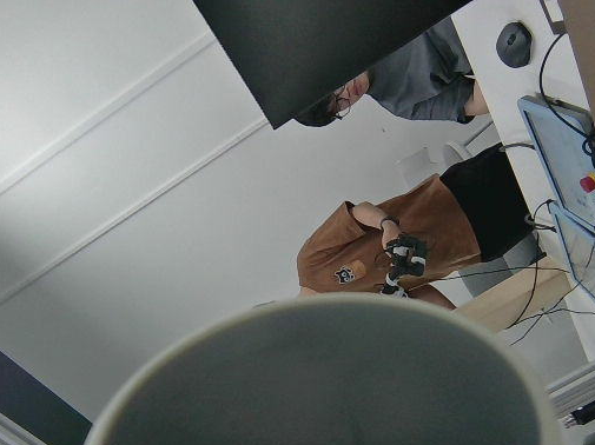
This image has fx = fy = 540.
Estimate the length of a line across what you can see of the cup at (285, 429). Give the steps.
Physical size ≈ 9.3 cm
Opposite edges: (92, 429), (560, 429)
Size in the image = 560 - 92 = 468 px
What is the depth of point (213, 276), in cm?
291.8
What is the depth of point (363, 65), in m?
0.67
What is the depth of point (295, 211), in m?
2.79
